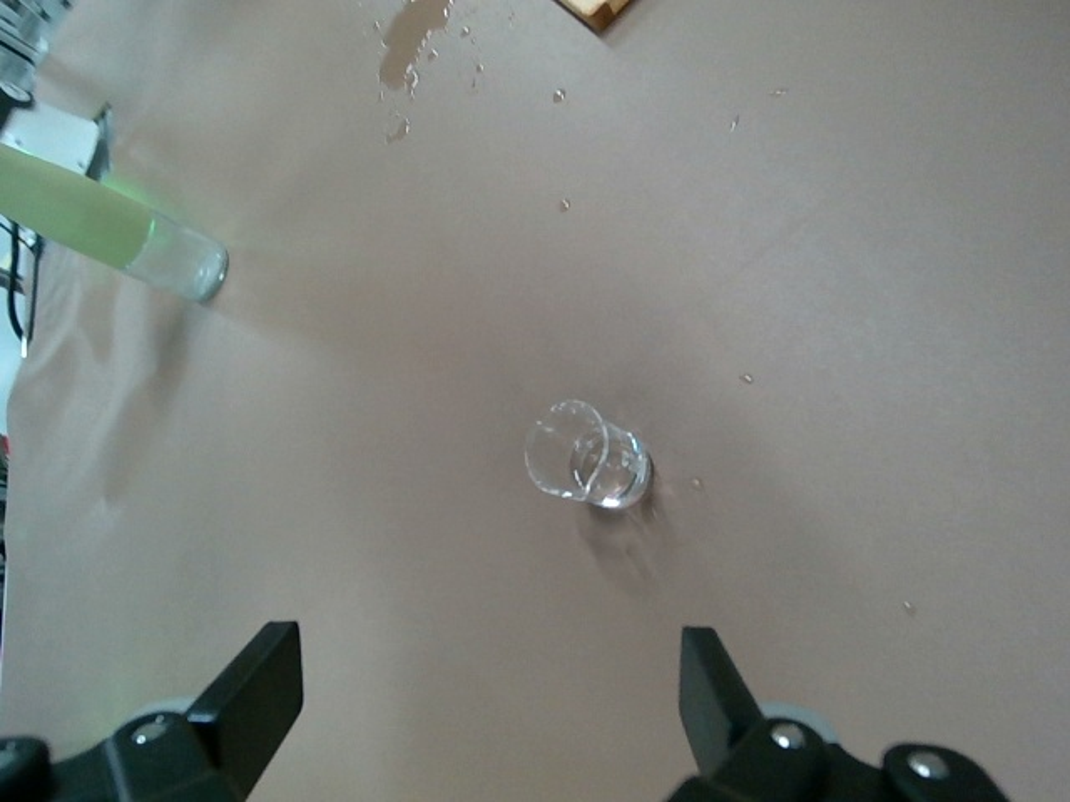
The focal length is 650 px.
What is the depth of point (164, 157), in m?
0.89
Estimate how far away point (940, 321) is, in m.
0.30
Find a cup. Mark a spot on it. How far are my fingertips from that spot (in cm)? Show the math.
Where the fingertips would meet: pixel (496, 639), depth ~ 16.4 cm
Cup: pixel (580, 458), depth ~ 37.9 cm
Ahead = object depth - fingertip depth = 37.9 - 16.4 = 21.5 cm
Right of the fingertips ~ 3.5 cm
Down from the fingertips ~ -2.8 cm
Straight-line distance = sqrt(ahead**2 + right**2 + down**2) = sqrt(21.5**2 + 3.5**2 + (-2.8)**2) = 22.0 cm
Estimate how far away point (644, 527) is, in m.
0.35
